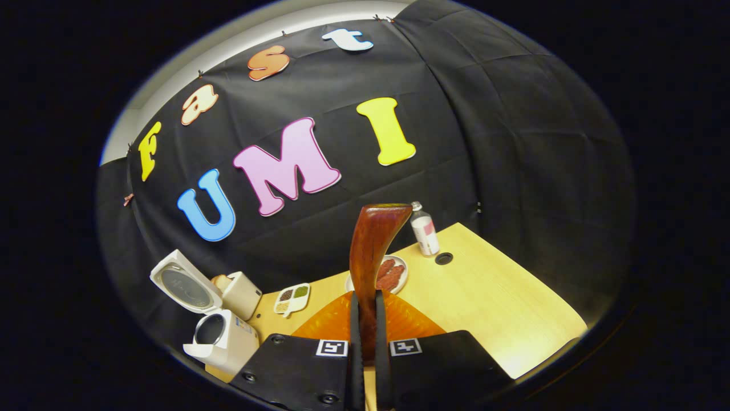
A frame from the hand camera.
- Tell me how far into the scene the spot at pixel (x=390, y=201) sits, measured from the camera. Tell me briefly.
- Its depth is about 73.5 cm.
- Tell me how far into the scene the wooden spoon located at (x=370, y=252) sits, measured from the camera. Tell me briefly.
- Its depth is about 10.8 cm.
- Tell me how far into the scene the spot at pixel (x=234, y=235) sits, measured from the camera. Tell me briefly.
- Its depth is about 65.9 cm.
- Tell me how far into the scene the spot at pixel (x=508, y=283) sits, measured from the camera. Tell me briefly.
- Its depth is about 29.3 cm.
